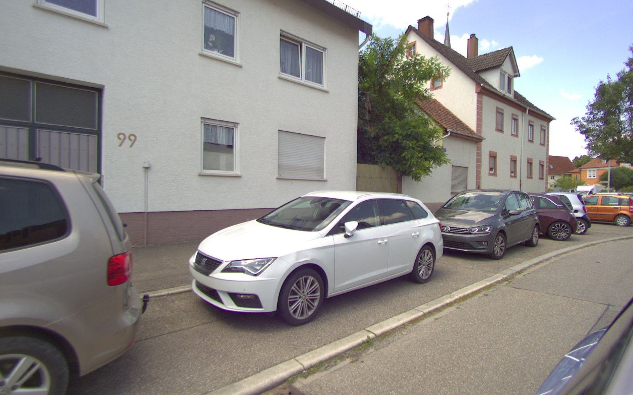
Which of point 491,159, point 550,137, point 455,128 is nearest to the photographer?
point 455,128

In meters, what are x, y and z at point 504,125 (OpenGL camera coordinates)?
(12.12, 4.15, -20.61)

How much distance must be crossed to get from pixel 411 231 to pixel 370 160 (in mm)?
8998

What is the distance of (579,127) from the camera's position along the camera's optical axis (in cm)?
2072

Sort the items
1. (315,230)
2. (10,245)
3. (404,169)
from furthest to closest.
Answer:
(404,169)
(315,230)
(10,245)

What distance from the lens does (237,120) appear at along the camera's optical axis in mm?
8901

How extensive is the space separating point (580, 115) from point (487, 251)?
20.2 metres

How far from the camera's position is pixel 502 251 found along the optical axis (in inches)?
294

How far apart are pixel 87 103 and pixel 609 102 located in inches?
1033

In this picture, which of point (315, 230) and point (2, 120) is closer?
point (315, 230)

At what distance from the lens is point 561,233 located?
35.1 feet

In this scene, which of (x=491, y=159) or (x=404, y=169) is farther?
(x=491, y=159)

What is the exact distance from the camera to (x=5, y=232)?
2.33m

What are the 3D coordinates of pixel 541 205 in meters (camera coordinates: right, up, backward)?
(7.57, -0.37, -10.79)

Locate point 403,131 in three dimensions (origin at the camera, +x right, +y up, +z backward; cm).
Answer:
(357, 234, -1278)

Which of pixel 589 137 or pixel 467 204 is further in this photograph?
pixel 589 137

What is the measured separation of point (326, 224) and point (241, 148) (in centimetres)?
564

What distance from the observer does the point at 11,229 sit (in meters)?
2.27

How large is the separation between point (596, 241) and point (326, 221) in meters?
10.5

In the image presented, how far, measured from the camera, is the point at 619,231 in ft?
42.8

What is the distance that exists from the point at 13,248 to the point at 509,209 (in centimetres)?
874

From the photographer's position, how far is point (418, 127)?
12323 mm

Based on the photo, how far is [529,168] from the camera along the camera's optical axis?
23.3 m
